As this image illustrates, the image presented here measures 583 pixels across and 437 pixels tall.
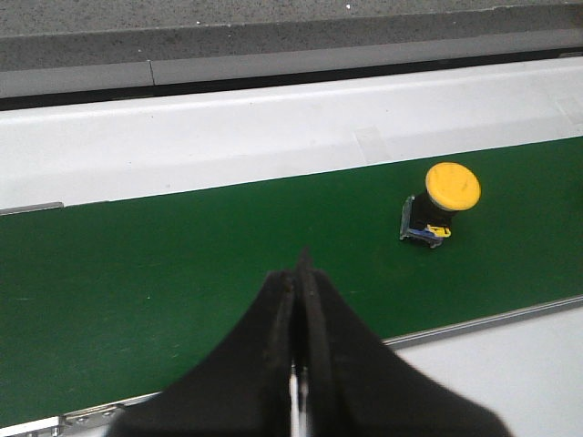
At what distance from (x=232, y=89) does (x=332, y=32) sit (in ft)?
0.44

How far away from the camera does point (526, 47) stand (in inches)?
23.35

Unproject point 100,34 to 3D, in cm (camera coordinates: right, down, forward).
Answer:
(-17.2, -14.8, 40.5)

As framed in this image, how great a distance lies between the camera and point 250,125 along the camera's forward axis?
49.2 centimetres

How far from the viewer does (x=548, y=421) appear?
37.9 centimetres

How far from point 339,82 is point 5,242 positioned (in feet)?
1.26

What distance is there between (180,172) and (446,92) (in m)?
0.34

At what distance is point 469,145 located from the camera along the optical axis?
1.703ft

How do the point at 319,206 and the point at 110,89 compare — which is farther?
the point at 110,89

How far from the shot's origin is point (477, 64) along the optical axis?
0.59 m

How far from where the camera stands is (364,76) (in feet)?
1.85

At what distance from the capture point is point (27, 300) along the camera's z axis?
0.31 metres

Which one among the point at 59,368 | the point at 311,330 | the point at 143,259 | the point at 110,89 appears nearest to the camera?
the point at 311,330

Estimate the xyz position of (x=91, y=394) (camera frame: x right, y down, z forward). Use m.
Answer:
(-0.128, 0.125, 0.286)

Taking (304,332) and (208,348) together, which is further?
(208,348)

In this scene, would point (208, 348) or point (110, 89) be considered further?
point (110, 89)

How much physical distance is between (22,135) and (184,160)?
16.0 centimetres

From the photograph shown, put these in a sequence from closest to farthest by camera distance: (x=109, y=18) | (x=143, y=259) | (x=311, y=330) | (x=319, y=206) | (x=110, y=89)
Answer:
1. (x=311, y=330)
2. (x=143, y=259)
3. (x=319, y=206)
4. (x=109, y=18)
5. (x=110, y=89)

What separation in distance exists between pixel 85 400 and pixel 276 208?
0.19 m

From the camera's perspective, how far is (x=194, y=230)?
35.1 cm

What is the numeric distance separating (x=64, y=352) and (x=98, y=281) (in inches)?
1.99

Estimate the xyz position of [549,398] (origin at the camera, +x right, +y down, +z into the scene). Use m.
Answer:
(0.222, 0.173, 0.389)

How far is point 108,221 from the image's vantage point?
34.6cm
